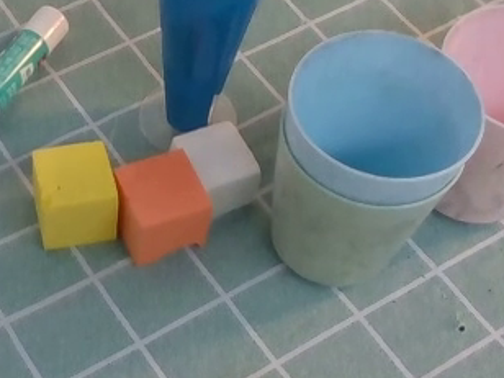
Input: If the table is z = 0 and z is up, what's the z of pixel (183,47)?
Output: 74 millimeters
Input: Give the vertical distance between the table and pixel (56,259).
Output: 0 millimeters
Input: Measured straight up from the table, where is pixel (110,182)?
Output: 38 millimeters
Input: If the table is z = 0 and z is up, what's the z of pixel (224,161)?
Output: 29 millimeters
